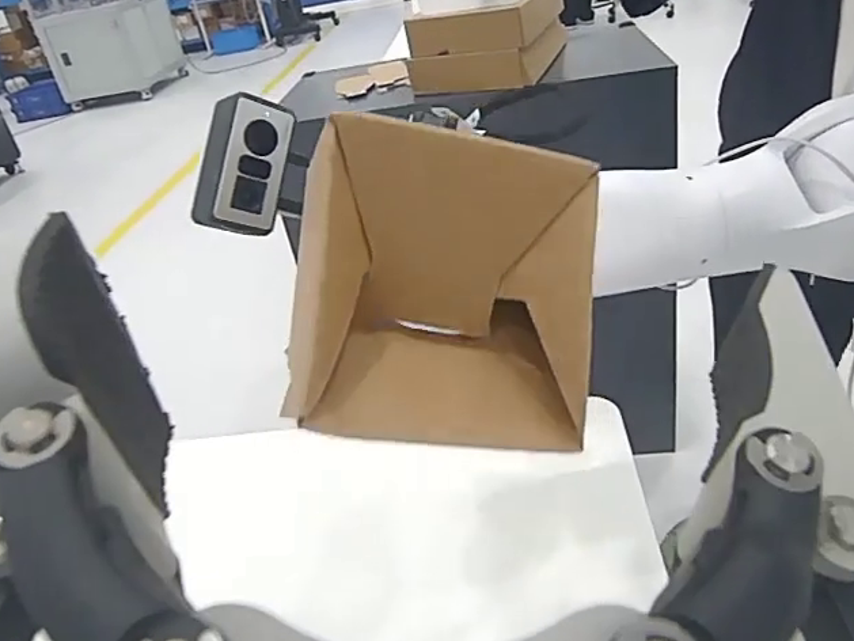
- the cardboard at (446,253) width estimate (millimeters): 81
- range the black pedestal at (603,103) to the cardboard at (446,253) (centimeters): 95.4
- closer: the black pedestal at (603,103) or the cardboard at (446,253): cardboard
